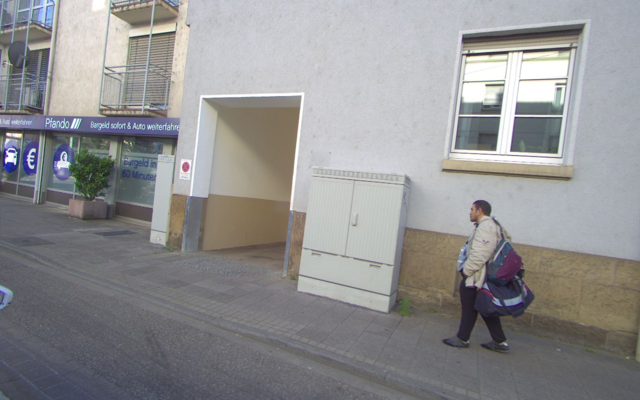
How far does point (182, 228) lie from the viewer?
6.74m

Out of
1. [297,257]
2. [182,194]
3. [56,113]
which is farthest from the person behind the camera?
[56,113]

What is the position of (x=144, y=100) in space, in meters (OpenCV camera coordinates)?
(-4.58, -2.71, 8.52)

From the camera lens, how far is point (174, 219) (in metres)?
6.84

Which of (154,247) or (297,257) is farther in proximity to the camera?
(154,247)

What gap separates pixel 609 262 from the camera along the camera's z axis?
391cm

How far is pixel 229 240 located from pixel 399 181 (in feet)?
16.1

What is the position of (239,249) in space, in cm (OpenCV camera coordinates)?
(-198, 95, 792)

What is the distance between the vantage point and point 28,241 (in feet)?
20.4

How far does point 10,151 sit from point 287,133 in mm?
11140

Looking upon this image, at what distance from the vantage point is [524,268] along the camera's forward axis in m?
3.33

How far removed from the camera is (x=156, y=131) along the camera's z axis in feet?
27.9

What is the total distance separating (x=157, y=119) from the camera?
8479 mm

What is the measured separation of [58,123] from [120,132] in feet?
9.74

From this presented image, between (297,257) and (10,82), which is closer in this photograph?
(297,257)

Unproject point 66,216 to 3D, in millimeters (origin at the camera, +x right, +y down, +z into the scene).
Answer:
(-7432, 207, 9570)

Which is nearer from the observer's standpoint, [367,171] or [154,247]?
[367,171]

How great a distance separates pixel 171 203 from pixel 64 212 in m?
5.93

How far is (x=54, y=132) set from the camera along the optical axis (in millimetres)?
11076

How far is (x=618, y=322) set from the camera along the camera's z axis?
3.84 metres

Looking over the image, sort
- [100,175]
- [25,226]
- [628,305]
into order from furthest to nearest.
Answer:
[100,175] → [25,226] → [628,305]

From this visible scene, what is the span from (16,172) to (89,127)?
6624 mm

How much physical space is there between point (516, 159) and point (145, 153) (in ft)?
34.4
